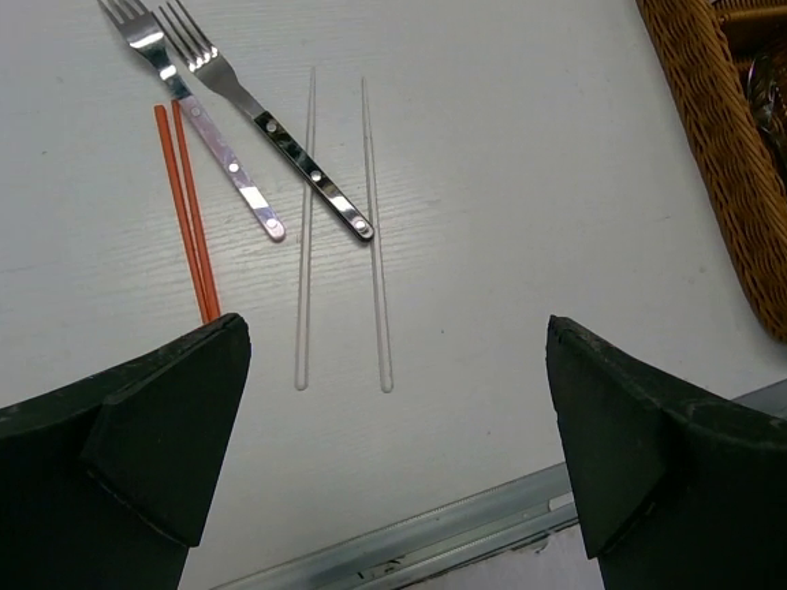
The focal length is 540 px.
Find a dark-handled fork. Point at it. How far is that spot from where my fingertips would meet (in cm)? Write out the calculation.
Where the fingertips would meet: pixel (395, 327), depth: about 14.9 cm
Dark-handled fork: pixel (189, 40), depth: about 37.8 cm
Forward = object depth - fingertip depth = 37.8 - 14.9 = 22.9 cm
Right of the fingertips: about -15.5 cm
Down from the fingertips: about -17.8 cm
Distance = sqrt(forward^2 + right^2 + down^2) = sqrt(22.9^2 + (-15.5)^2 + (-17.8)^2) = 32.9 cm
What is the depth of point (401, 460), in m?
0.36
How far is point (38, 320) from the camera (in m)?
0.33
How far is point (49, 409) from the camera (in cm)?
8.1
